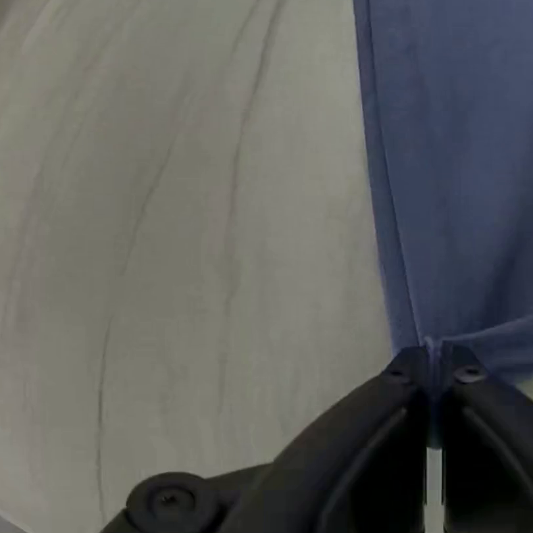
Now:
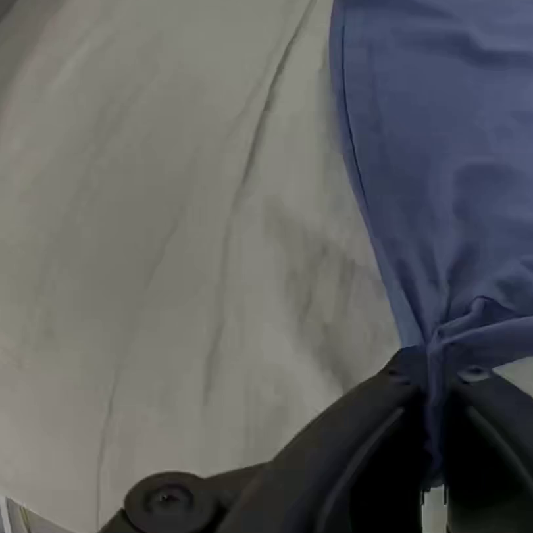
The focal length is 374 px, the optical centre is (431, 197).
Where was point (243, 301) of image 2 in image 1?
[262, 251]
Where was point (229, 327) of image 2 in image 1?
[245, 288]
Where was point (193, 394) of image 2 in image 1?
[205, 384]
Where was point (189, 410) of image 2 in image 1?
[202, 406]
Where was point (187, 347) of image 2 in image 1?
[192, 320]
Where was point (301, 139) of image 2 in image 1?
[323, 40]
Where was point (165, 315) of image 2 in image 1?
[160, 281]
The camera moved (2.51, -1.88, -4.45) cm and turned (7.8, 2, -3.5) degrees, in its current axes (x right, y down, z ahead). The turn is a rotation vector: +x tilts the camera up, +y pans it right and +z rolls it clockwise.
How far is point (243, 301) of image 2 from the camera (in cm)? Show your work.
Match in image 1: (262, 251)
Lens distortion: too large to triangulate
Depth by eye ≈ 16.2 cm
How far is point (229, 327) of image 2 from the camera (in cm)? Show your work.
Match in image 1: (245, 288)
Lens distortion: too large to triangulate
Depth by eye ≈ 15.6 cm
